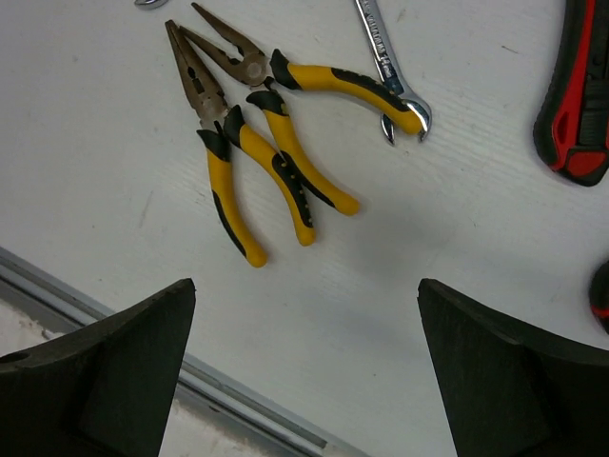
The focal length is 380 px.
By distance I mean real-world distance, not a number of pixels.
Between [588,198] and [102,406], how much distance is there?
24.6 centimetres

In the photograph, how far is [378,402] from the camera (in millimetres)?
256

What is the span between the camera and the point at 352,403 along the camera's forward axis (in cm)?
25.9

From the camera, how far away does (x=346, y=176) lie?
0.764 feet

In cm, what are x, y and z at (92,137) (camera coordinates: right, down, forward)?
(-15.4, -6.7, 26.4)

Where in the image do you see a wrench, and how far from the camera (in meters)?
(385, 52), 0.213 meters

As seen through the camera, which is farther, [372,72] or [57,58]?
[57,58]

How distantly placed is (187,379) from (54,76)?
24.2 centimetres

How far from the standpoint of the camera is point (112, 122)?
25.9 centimetres

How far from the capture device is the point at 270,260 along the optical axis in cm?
25.3

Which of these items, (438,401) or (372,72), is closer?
(372,72)

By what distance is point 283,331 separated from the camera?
0.855ft

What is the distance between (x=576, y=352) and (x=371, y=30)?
198 mm

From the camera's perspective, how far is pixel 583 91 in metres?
0.185

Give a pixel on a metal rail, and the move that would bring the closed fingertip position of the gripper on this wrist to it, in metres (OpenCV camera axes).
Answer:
[80,302], offset (-0.180, 0.033, 0.147)

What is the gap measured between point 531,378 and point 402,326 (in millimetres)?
172

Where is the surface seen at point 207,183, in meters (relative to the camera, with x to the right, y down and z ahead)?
(-0.068, -0.032, 0.252)

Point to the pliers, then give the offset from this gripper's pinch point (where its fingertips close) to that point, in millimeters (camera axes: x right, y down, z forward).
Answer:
(258,143), offset (-29, -77, 79)

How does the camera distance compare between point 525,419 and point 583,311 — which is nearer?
point 525,419

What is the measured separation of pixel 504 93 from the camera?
207mm
